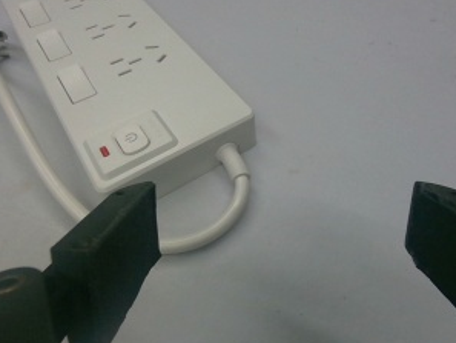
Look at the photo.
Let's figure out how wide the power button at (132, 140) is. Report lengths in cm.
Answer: 1.1 cm
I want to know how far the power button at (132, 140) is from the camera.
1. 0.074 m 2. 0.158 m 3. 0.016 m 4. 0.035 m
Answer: 2. 0.158 m
